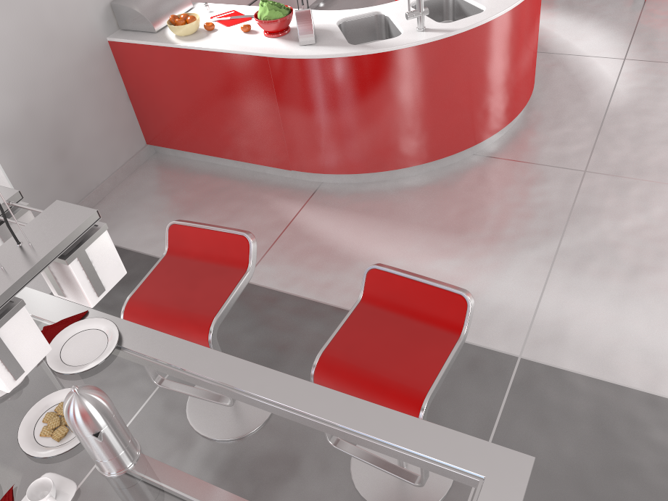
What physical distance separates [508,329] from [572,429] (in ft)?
1.87

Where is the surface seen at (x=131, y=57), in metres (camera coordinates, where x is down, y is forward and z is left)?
(-1.22, 4.09, 1.28)

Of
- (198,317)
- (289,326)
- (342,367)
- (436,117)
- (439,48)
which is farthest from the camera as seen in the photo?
(436,117)

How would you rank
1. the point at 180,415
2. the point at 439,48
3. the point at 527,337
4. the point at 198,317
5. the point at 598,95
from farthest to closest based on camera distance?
the point at 598,95
the point at 439,48
the point at 527,337
the point at 198,317
the point at 180,415

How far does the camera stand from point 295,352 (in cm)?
309

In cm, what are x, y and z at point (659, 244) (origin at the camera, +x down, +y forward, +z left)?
(-3, 331, -168)

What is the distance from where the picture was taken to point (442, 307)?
2114 mm

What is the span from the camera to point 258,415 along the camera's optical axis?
1.64 meters

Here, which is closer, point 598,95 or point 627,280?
point 627,280

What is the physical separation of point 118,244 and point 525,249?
7.79 ft

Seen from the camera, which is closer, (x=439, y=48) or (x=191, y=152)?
(x=439, y=48)

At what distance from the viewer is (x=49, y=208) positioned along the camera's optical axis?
1.16 meters

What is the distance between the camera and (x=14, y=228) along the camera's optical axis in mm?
1222

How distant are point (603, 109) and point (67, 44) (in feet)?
11.3

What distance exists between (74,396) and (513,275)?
94.2 inches

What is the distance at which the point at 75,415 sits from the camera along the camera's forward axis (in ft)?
4.65

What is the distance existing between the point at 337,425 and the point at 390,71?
7.93 feet

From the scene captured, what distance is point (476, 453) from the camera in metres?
1.48

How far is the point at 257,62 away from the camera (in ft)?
12.0

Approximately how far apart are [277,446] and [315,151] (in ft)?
8.50

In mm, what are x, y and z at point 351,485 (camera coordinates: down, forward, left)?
(537, 1466, -40)

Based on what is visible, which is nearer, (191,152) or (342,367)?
(342,367)

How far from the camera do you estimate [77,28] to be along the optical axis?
387cm
